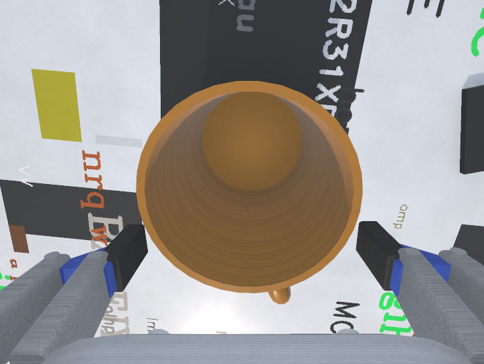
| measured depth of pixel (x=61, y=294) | 75 mm |
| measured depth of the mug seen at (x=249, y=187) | 207 mm |
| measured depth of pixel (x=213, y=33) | 178 mm |
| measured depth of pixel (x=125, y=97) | 194 mm |
